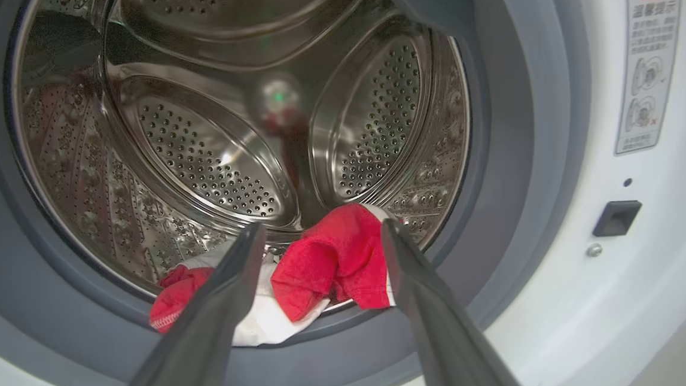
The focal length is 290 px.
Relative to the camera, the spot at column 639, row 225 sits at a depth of 6 in.
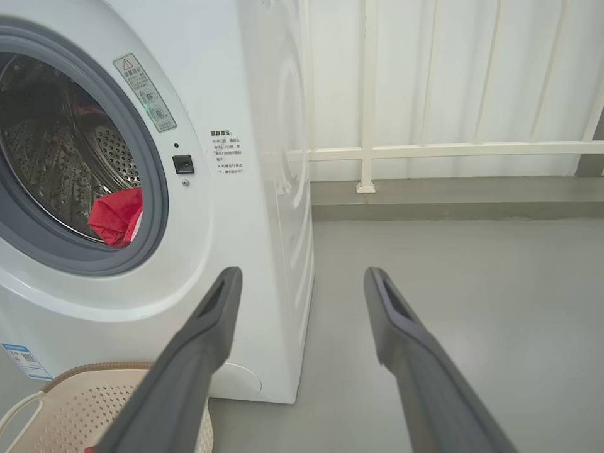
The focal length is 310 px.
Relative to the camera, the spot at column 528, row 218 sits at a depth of 45 in.
